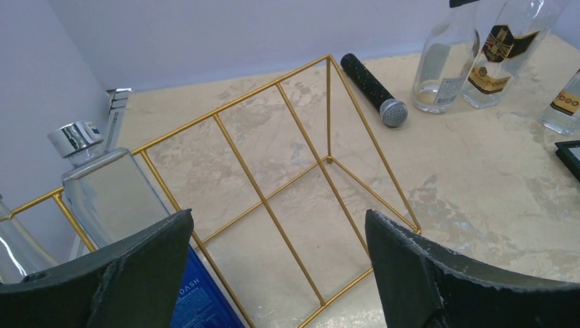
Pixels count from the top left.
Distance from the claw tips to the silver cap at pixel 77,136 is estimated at 19.6cm.
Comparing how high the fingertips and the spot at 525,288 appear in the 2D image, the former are higher.
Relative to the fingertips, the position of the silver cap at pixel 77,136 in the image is higher.
